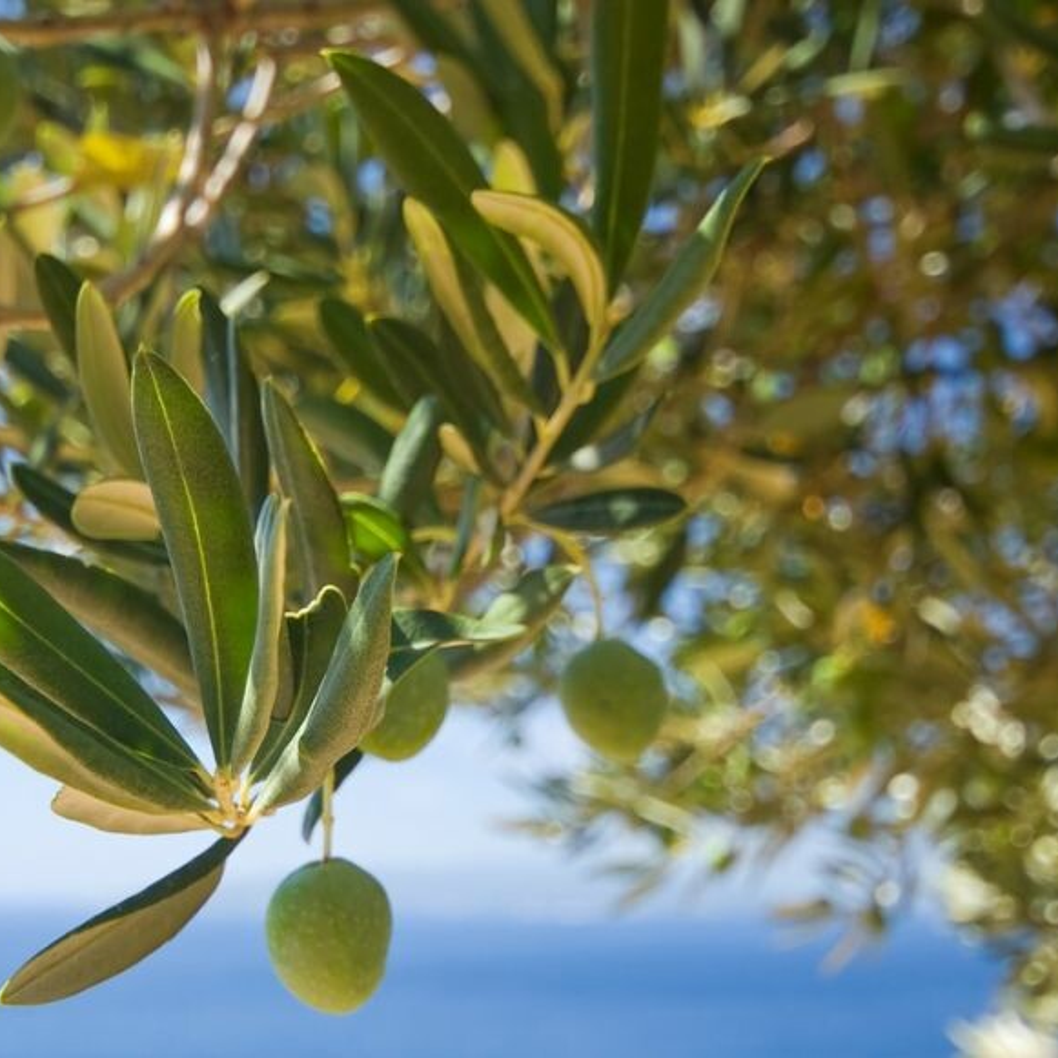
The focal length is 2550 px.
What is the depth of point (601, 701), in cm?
40.6
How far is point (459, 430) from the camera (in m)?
0.384
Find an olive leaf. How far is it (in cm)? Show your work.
Location: (197, 536)
Edges: (159, 357), (228, 754)
Size in the image = sqrt((228 - 159)**2 + (754 - 357)**2) = 403 px
True size ~ 4.7 cm
Distance = focal length * true size / size in the image = 2550 * 4.7 / 403 = 29.7 cm
